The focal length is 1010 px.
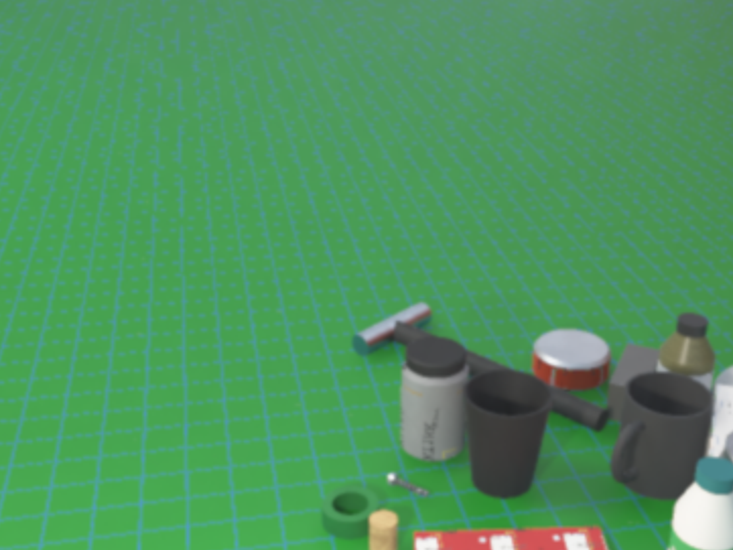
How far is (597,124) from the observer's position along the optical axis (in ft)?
6.52

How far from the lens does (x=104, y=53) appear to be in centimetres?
248.3

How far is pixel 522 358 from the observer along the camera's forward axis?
114.4 centimetres

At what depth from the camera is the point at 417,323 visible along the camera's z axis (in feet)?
3.91

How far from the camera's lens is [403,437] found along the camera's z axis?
971 millimetres

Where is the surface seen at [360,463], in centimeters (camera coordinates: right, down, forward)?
(-0.5, 18.0, 96.4)

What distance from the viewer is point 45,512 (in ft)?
2.97

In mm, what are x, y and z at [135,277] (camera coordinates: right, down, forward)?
(-301, 3, 1342)

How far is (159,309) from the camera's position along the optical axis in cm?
125.7

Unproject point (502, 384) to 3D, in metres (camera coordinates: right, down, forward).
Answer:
(0.127, 0.103, 0.935)

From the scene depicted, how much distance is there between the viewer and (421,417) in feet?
3.09

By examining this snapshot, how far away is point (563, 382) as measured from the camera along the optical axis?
1071 mm
